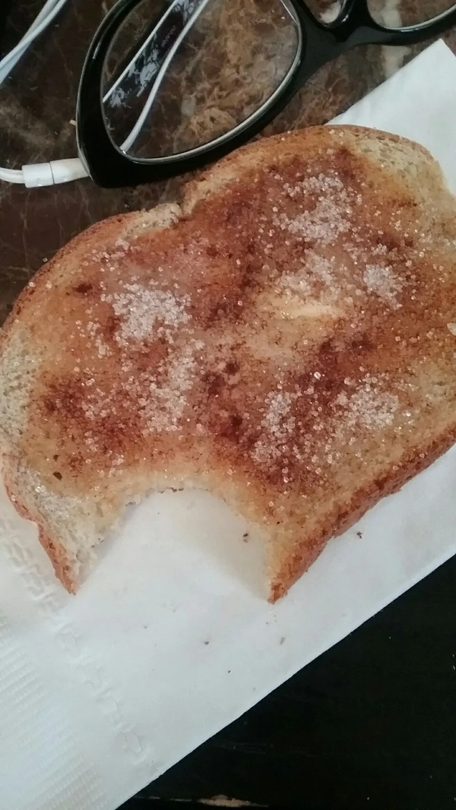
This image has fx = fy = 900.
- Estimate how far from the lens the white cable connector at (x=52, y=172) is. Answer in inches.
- 9.3 in
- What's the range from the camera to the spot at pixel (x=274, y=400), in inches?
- 9.1 in
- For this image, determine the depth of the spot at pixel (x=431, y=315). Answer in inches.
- 9.2 in
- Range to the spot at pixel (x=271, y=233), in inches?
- 9.1 in
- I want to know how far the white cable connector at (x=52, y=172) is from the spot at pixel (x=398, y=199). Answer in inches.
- 3.5 in
